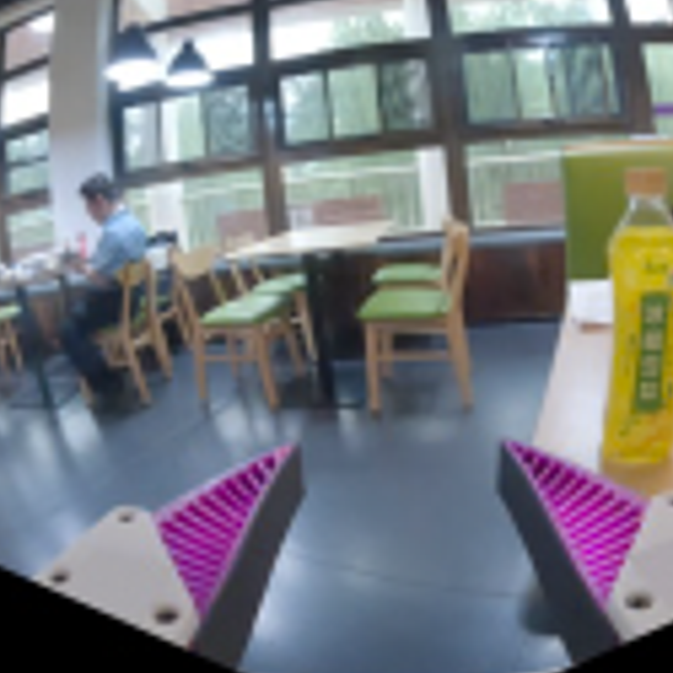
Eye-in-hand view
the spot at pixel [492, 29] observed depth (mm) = 2619
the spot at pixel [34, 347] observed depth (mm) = 2604
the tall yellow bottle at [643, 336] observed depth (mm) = 282
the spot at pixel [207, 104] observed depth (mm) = 3282
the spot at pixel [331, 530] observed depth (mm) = 1509
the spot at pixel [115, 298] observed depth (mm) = 2382
